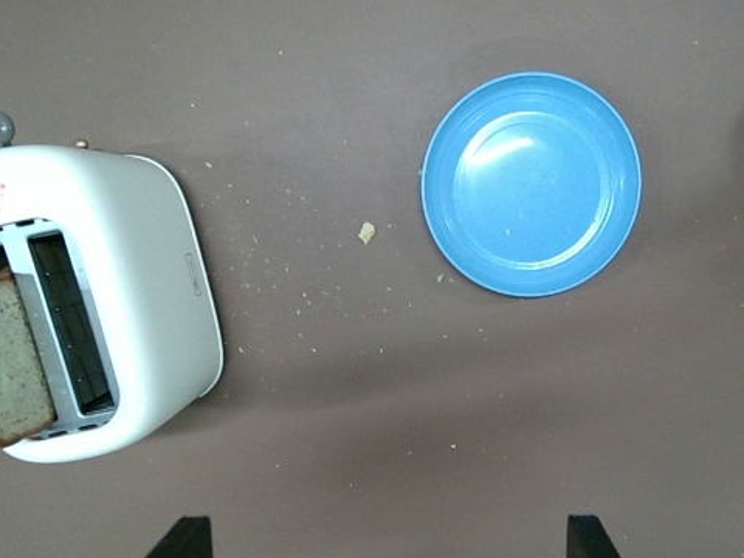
Is a leftward sweep from the image centre the one that risks meeting the toaster?
(A) yes (B) no
(A)
If this photo were placed immediately to the right of another photo, would the blue plate at x=533, y=171 be closer to the join than to this photo's outer edge?
(A) yes (B) no
(B)
Relative to the toaster, does the gripper go toward or away from it when sliding slightly left in the camera's view?
(A) toward (B) away from
(A)
